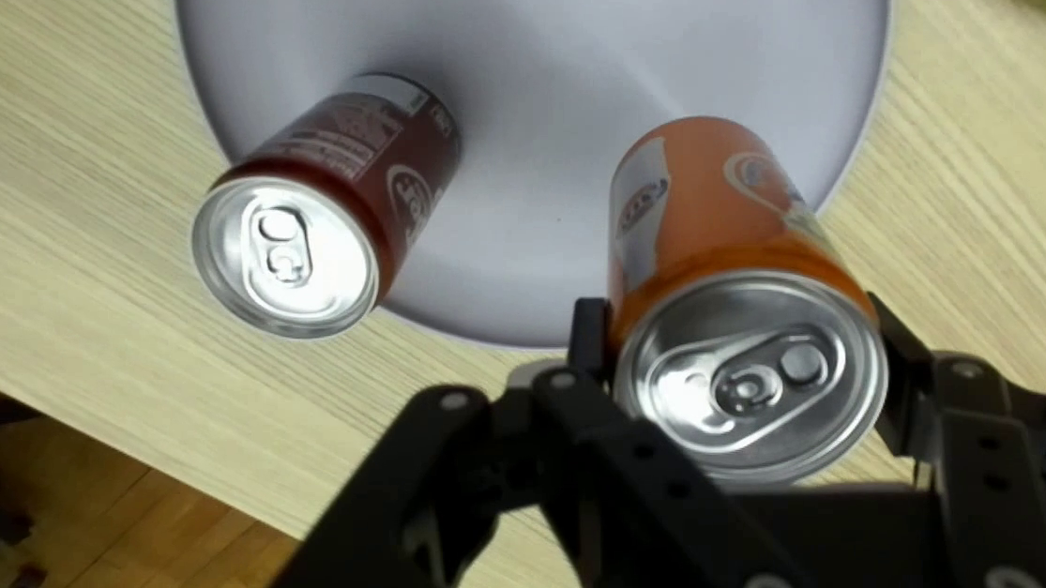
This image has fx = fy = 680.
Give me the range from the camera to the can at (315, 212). 7.4in
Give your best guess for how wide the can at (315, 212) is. 2.1in
